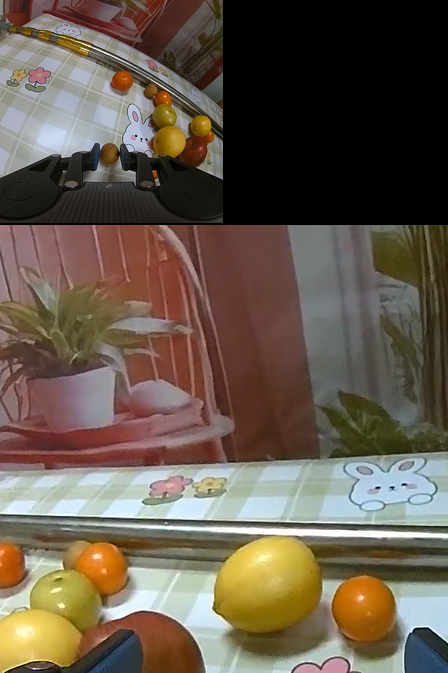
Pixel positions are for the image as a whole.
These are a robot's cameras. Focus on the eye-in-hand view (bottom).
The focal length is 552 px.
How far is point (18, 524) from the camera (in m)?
0.444
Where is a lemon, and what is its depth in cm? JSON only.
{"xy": [268, 584], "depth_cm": 30.1}
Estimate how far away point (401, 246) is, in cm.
57.2
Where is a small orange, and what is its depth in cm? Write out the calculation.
Pixel: (364, 607)
Opposite edges: (363, 576), (363, 644)
Apparent span = 644 - 576 = 68 px
Actual span ≈ 3.8 cm
Distance = focal length · actual span / apparent span = 552 · 3.8 / 68 = 30.8 cm
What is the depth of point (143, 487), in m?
0.521
